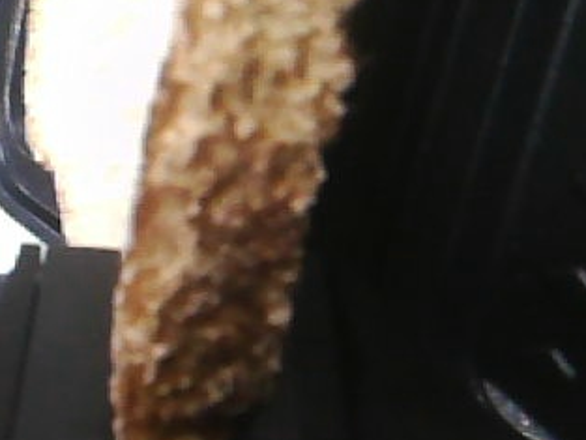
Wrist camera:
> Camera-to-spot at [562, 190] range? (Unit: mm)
126 millimetres
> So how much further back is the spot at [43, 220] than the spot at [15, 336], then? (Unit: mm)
109 millimetres
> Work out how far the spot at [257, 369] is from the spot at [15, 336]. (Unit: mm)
25 millimetres
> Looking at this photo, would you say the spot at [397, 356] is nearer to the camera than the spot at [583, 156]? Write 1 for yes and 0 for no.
1
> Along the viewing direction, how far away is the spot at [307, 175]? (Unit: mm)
79 millimetres
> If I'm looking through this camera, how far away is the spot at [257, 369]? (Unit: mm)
86 millimetres
